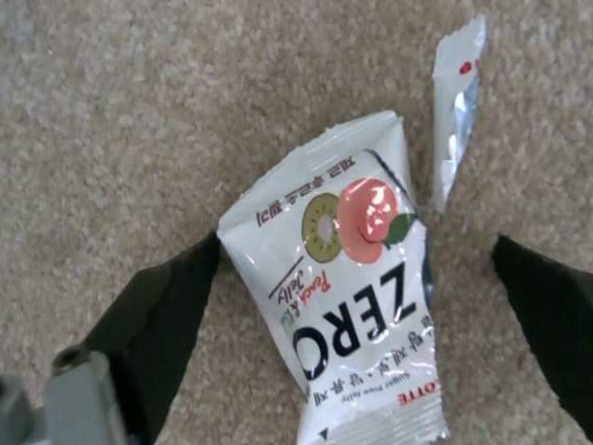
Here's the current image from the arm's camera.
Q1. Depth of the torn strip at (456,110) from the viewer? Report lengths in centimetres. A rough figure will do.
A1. Somewhere near 11 cm.

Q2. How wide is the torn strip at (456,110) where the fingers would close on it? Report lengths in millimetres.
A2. roughly 13 mm

